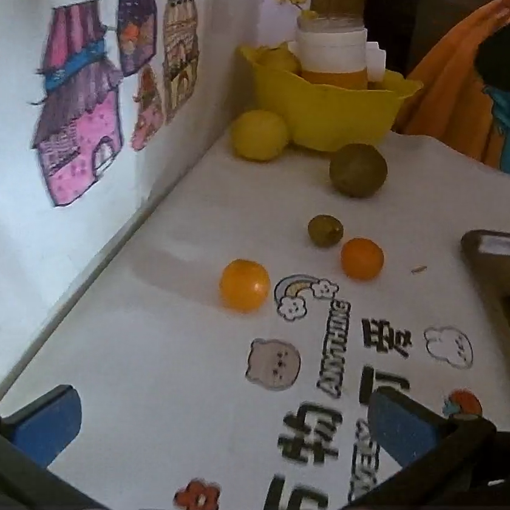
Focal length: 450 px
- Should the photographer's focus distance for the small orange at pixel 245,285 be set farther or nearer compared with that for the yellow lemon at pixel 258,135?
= nearer
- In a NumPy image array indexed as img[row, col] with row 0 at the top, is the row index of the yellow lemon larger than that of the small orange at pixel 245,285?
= no
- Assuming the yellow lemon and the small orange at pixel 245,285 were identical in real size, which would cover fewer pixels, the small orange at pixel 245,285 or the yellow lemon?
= the yellow lemon
